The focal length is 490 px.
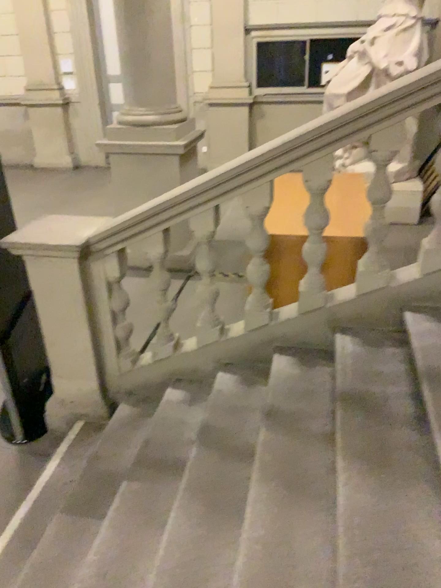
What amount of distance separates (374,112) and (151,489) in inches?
71.4

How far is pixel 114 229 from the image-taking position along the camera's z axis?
2.44 meters

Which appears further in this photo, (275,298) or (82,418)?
(82,418)

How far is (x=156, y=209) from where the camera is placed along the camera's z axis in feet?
7.73

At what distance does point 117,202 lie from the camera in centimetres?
483

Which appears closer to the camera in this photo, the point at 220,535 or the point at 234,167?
the point at 220,535

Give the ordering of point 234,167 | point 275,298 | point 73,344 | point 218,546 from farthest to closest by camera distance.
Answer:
point 73,344
point 275,298
point 234,167
point 218,546

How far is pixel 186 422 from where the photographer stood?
2451mm

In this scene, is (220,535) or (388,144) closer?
(220,535)

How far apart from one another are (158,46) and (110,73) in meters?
0.53

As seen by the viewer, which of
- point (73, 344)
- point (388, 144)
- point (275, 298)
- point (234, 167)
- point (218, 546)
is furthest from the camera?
point (73, 344)

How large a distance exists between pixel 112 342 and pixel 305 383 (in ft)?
3.93

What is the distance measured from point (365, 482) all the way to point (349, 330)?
95 cm

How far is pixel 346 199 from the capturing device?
3.56 m

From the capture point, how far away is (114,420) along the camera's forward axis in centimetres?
271

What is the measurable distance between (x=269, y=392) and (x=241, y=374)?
25 cm

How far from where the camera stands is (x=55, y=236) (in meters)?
2.48

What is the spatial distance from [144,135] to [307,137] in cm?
299

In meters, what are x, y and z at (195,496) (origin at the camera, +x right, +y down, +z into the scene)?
(-0.09, 0.80, 1.88)

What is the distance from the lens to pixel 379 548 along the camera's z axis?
1357 mm

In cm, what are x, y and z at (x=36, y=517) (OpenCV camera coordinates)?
(-87, 110, 234)

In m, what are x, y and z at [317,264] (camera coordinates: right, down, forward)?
(0.48, -0.11, 2.39)

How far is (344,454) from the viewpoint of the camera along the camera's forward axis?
1663mm
